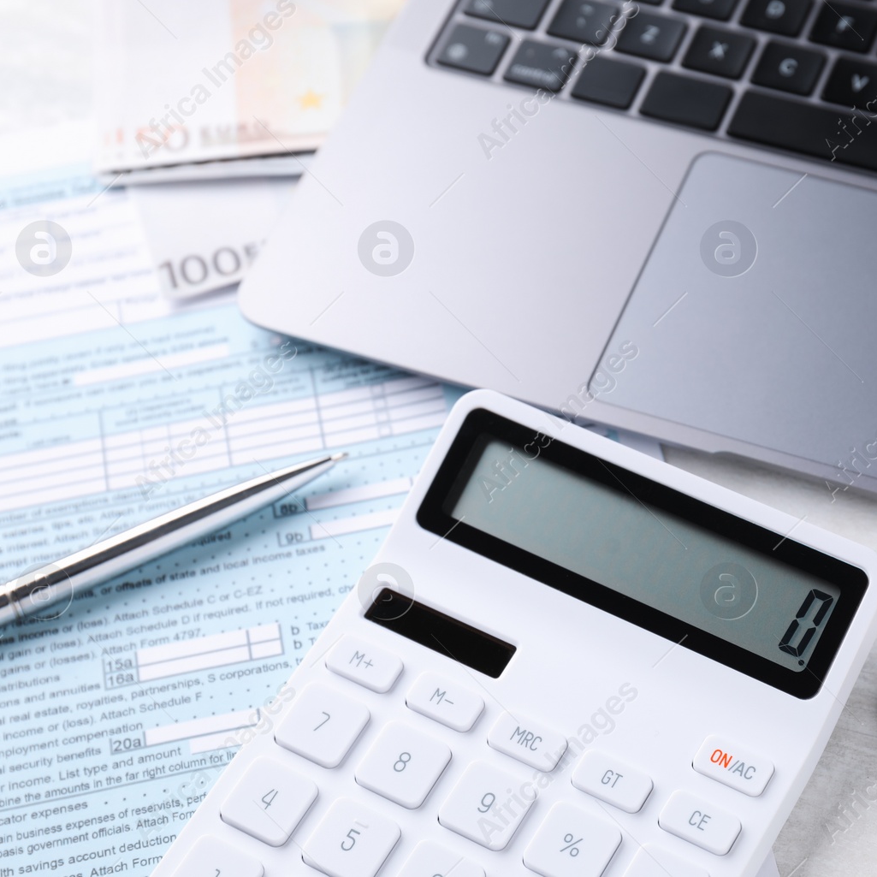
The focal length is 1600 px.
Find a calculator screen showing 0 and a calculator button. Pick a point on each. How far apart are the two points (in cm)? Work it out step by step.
Calculator screen showing 0: pixel (643, 552), depth ≈ 33.4 cm
Calculator button: pixel (488, 806), depth ≈ 31.5 cm
Offset in the image plane ≈ 5.8 cm
Depth offset = 33.4 - 31.5 = 1.9 cm
Total distance = √(offset in the image plane² + depth offset²) = √(5.8² + 1.9²) = 6.1 cm
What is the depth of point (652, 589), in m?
0.333
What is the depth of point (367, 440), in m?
0.392
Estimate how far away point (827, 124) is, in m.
0.391
